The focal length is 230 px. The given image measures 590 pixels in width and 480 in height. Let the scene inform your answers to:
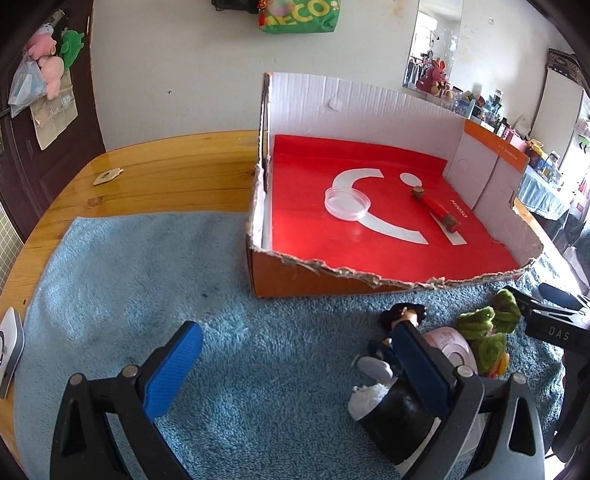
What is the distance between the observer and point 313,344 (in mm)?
120

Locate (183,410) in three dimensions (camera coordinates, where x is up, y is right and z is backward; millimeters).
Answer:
(-86, -59, -83)

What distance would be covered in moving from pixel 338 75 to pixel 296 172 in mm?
1054

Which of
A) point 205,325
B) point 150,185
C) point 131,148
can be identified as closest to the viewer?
point 205,325

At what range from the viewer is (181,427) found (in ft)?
0.251

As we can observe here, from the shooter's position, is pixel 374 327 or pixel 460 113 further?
pixel 460 113

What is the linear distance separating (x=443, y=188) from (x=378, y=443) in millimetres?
310

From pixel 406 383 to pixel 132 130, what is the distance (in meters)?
1.546

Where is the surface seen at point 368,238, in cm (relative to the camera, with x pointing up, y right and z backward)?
(0.2, 5.9, -17.8)

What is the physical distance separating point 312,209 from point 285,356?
0.126m

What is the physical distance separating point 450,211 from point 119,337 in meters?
0.339

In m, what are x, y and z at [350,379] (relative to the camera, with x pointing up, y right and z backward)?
(-0.076, 0.030, -0.106)

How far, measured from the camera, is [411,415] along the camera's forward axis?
74mm

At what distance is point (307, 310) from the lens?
0.135 meters

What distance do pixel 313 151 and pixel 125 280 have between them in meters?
0.247

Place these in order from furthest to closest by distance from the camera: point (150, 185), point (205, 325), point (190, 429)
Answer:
1. point (150, 185)
2. point (205, 325)
3. point (190, 429)

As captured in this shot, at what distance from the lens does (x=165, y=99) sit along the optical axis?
918mm

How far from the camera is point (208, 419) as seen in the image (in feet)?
0.269

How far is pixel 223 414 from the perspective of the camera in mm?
86

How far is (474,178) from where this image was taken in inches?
9.31

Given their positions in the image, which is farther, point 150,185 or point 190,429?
point 150,185

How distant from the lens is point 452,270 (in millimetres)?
159
